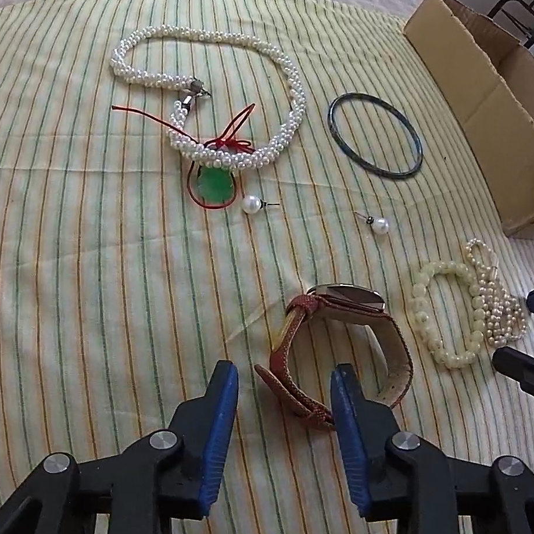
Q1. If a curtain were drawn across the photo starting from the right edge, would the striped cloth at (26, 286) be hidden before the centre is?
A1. No

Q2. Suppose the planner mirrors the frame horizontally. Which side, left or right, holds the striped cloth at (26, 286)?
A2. Right

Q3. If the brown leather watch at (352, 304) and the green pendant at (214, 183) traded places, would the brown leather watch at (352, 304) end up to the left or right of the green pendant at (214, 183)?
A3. Left

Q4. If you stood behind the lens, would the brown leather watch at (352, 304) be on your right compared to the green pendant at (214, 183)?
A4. Yes

